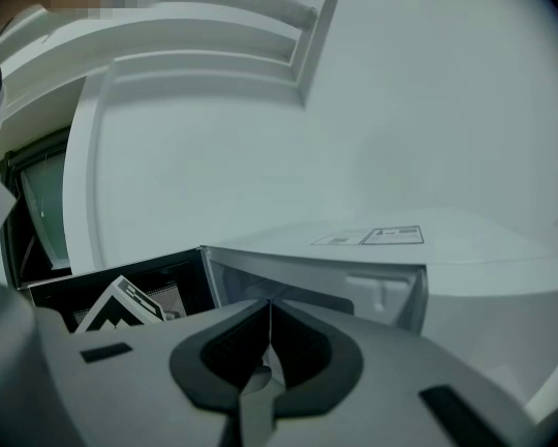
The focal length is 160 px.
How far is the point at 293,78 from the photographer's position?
2.448ft

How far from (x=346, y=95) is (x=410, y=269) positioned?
2.529 ft

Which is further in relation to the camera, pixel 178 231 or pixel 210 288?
pixel 178 231

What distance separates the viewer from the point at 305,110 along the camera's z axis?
75.5cm

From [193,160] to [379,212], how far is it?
725 mm

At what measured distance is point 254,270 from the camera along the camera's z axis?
171 millimetres

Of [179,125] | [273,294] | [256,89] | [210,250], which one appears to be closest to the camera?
[210,250]

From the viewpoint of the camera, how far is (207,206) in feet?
1.676

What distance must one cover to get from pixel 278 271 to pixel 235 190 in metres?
0.481

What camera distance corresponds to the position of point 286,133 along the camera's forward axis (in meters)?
0.689

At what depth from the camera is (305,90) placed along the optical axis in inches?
28.05

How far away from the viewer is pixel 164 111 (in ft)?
1.436

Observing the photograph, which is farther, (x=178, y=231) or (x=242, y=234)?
(x=242, y=234)

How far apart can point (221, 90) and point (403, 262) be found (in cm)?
84.2

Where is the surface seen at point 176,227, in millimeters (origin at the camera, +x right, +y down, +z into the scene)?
(-340, 12, 458)

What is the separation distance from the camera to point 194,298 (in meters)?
0.282

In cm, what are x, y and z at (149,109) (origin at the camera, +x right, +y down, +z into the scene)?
(-49.4, -44.4, 40.7)

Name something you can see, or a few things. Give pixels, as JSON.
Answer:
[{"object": "open door", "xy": [497, 260]}]
